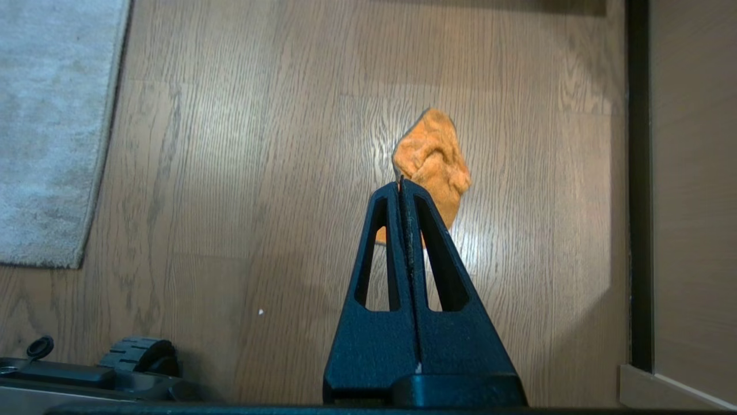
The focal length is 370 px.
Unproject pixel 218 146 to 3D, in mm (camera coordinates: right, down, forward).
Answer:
(-255, -105, 634)

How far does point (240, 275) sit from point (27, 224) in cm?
36.1

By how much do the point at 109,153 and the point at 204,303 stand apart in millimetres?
312

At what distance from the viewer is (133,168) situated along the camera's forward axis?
2.067 ft

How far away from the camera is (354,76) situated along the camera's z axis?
2.134 feet

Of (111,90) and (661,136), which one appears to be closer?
(661,136)

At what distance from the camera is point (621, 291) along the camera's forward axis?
59.6cm

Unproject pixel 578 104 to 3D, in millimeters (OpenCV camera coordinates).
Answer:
(383, -186, 651)

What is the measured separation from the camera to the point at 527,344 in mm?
587

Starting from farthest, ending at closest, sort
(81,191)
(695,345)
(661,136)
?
(81,191)
(661,136)
(695,345)

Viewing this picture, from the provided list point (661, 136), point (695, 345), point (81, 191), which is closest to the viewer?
point (695, 345)

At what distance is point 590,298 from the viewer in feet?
1.949

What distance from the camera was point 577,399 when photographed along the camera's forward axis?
56.7 centimetres

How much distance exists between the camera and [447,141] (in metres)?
0.616

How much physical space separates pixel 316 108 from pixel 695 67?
570 millimetres

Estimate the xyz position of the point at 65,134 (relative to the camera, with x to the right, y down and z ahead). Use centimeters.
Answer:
(-51.9, -12.5, 62.9)

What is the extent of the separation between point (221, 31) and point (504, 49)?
0.516 m

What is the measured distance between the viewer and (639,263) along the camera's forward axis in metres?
0.579

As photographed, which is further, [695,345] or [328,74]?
[328,74]

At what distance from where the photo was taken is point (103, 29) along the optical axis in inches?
25.83

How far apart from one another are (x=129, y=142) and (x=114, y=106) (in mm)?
74

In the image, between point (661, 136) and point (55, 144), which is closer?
point (661, 136)

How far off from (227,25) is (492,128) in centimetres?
51.0
